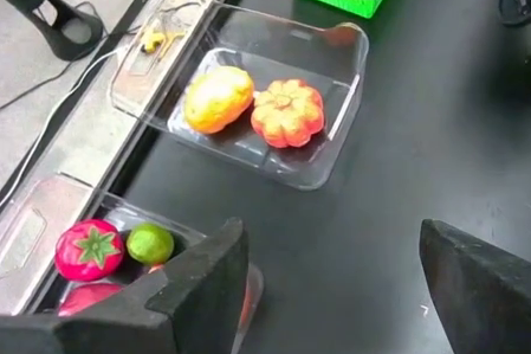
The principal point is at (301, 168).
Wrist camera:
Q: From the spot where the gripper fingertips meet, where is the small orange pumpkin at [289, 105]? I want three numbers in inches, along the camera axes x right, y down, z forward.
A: -0.9, -3.4, 12.1
